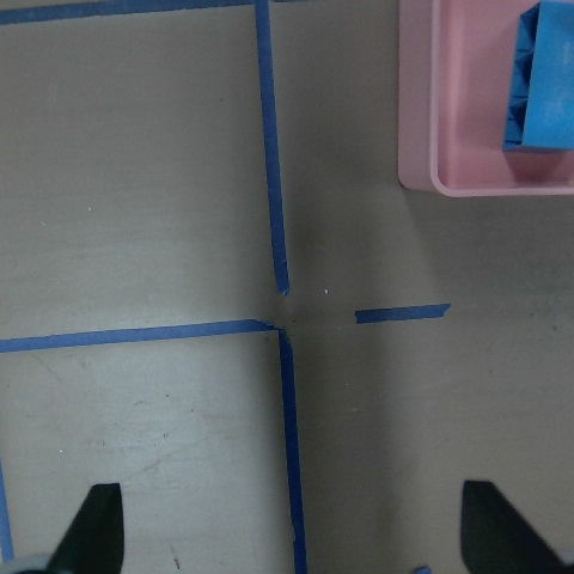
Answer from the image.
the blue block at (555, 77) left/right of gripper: Right
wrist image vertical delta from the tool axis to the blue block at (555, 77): Up: 179 mm
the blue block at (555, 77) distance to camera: 378 mm
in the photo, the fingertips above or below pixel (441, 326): Below
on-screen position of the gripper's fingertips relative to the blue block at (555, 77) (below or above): Below
